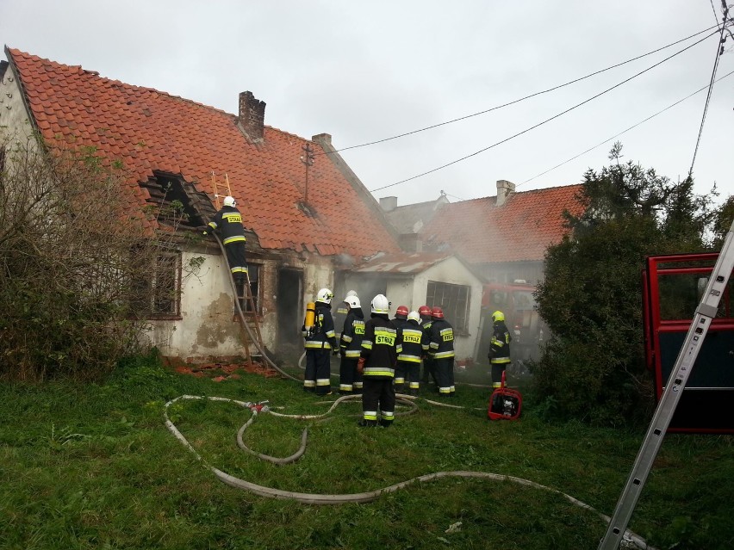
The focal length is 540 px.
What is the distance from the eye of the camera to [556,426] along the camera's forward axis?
8.32 m

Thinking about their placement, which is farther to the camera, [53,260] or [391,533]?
[53,260]

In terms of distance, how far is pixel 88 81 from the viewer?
1425 centimetres

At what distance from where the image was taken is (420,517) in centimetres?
450

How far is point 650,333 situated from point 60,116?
12.8 metres

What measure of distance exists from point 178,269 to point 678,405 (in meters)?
9.42

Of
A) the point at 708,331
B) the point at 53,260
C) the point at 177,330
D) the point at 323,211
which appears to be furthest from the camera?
the point at 323,211

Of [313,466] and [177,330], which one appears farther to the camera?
[177,330]

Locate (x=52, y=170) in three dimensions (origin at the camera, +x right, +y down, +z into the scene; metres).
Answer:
(-4.39, -1.46, 7.61)

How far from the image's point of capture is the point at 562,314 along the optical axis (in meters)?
8.81

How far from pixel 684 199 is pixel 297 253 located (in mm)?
8640

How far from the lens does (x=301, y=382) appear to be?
11094 millimetres

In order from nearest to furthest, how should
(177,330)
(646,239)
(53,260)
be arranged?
(53,260) < (646,239) < (177,330)

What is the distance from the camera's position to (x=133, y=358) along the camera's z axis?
353 inches

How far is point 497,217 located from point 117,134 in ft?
53.9

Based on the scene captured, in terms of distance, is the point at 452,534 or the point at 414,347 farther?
the point at 414,347

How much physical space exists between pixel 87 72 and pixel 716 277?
52.2ft

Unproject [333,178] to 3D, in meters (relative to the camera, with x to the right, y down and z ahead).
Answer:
(-1.13, -3.30, 18.62)

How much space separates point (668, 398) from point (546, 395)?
632cm

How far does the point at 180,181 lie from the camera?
12750 millimetres

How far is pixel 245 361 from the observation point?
12352 mm

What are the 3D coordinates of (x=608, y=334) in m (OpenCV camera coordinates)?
(3.65, 0.90, 8.23)

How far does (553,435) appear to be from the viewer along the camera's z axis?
25.5ft
